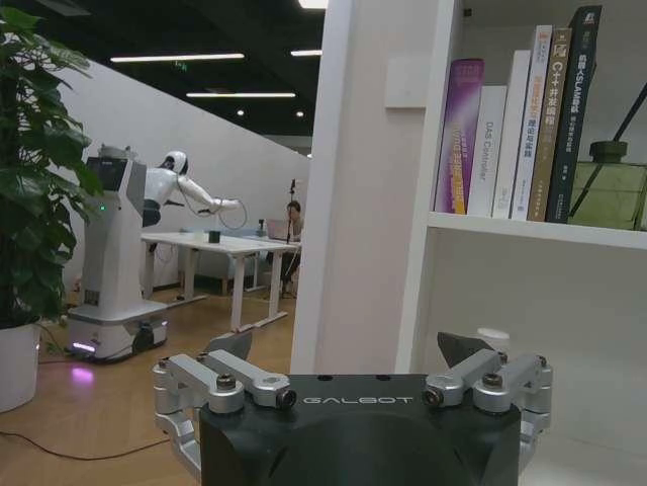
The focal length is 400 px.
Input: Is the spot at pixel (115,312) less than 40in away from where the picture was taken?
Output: No.
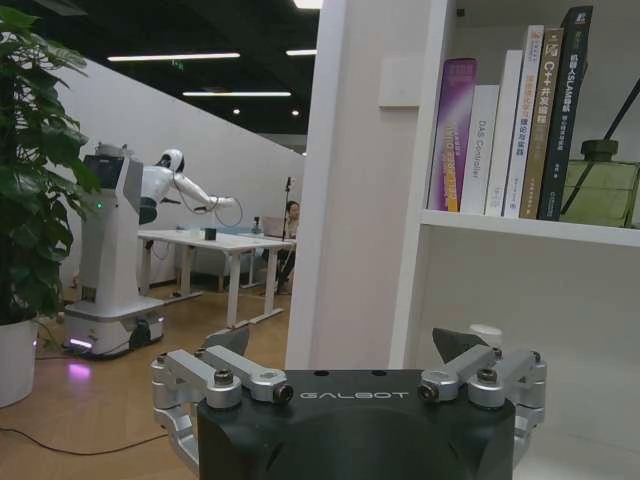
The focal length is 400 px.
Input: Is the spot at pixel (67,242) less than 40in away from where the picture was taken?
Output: No.
